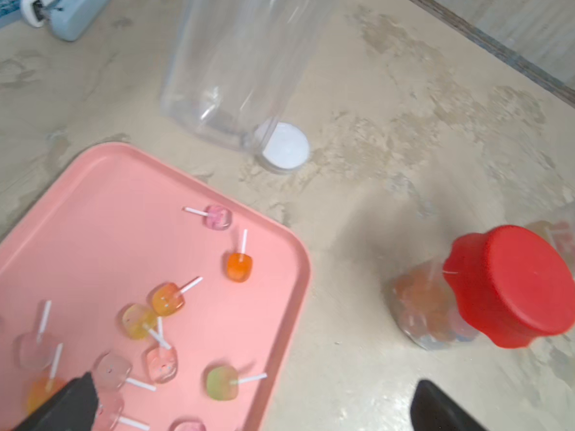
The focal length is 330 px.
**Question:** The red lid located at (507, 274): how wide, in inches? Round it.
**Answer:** around 3 inches

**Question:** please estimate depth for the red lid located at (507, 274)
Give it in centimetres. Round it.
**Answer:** around 19 centimetres

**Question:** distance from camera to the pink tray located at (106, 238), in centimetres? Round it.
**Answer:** around 26 centimetres

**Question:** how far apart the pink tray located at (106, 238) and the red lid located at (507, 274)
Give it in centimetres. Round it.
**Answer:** around 27 centimetres

